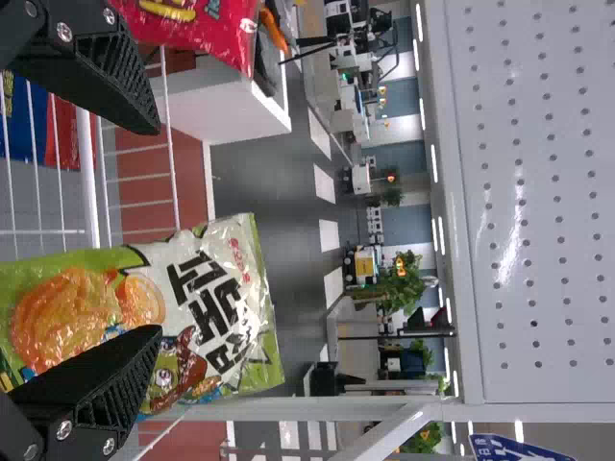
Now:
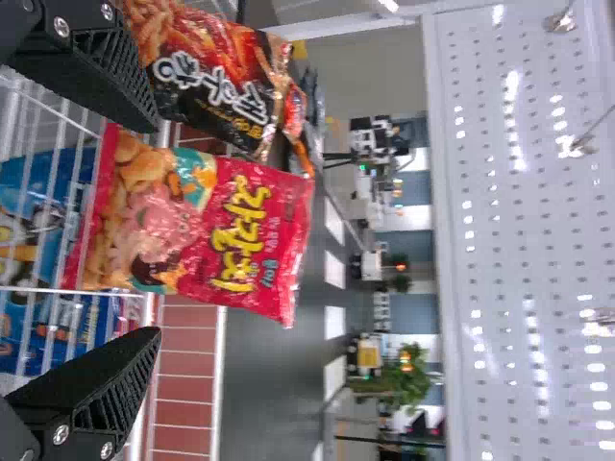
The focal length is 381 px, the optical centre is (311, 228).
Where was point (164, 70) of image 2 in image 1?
out of view
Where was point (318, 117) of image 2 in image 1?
out of view
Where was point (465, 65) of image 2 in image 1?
out of view
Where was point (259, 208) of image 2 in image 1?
out of view
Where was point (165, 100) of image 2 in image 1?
out of view
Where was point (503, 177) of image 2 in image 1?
out of view
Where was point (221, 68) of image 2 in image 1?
out of view
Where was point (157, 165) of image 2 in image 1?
out of view
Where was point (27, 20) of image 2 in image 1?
on the gripper
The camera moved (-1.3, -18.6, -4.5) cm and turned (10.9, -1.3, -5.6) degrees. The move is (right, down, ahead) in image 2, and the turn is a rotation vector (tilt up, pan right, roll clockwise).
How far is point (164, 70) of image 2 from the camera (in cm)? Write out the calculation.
Same point in image 1: out of view, so can't triangulate
Estimated depth ≈ 39.4 cm
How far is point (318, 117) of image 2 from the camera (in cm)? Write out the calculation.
Same point in image 1: out of view, so can't triangulate
Estimated depth ≈ 175.1 cm
